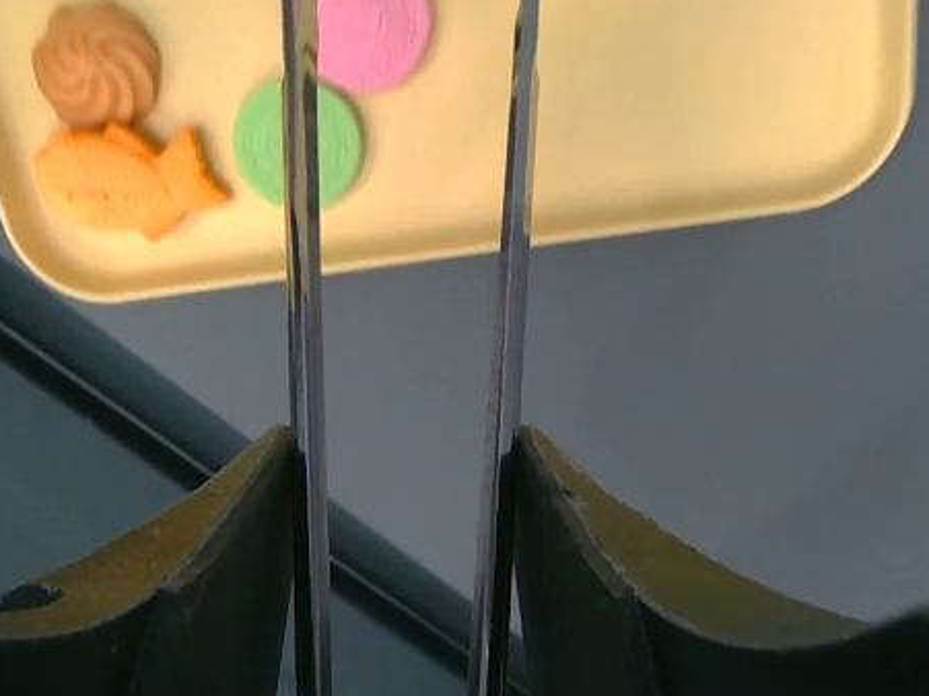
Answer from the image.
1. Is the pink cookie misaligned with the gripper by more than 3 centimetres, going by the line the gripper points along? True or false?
false
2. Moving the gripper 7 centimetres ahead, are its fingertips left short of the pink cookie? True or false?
true
